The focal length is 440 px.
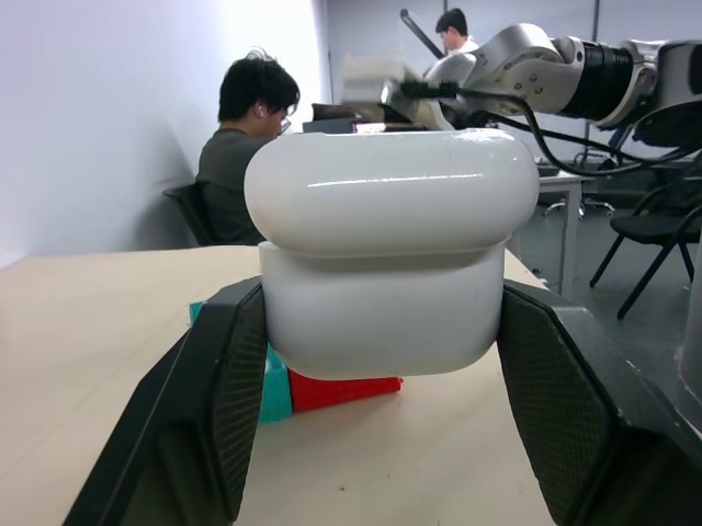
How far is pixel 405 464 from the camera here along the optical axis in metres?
0.266

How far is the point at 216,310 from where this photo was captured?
7.9 cm

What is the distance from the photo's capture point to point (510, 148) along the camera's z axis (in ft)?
0.265

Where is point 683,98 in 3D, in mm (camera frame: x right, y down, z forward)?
(253, -125, 317)

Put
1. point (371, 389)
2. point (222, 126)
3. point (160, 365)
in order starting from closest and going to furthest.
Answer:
1. point (160, 365)
2. point (371, 389)
3. point (222, 126)

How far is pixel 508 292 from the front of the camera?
0.298ft

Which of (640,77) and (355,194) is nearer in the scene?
(355,194)

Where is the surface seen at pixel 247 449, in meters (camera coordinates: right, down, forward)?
(-0.018, 0.033, 0.075)

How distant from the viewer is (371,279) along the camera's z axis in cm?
8.4

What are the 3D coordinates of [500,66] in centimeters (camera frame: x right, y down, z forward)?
(11.6, -15.1, 32.3)

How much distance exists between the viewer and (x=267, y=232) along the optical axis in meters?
0.081

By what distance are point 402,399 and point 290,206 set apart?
0.283 m

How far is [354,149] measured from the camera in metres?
0.080

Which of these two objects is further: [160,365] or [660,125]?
[660,125]

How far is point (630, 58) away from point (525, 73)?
0.088m

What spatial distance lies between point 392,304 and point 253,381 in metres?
0.030

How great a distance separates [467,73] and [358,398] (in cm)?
26.3

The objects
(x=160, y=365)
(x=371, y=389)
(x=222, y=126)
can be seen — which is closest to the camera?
(x=160, y=365)

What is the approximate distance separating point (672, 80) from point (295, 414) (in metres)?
0.379

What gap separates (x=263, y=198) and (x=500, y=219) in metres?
0.043

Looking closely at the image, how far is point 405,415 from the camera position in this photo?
1.023 feet

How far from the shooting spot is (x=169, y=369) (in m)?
0.065

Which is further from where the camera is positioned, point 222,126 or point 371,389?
point 222,126
